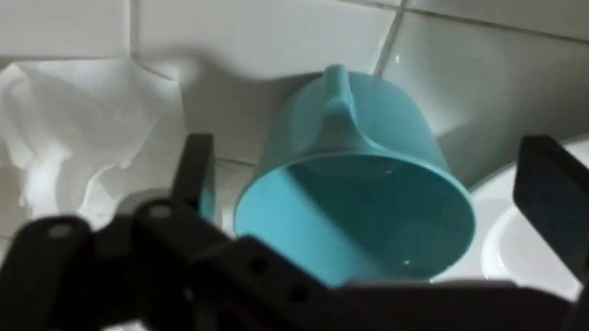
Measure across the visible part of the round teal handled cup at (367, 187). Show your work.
True size ≈ 9.2 cm
Endpoints: (269, 133), (470, 245)
Size in the image = √((470 − 269)² + (245 − 133)²) = 230 px
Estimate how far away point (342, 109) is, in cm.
20.4
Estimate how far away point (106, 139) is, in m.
0.264
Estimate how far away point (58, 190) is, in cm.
28.1
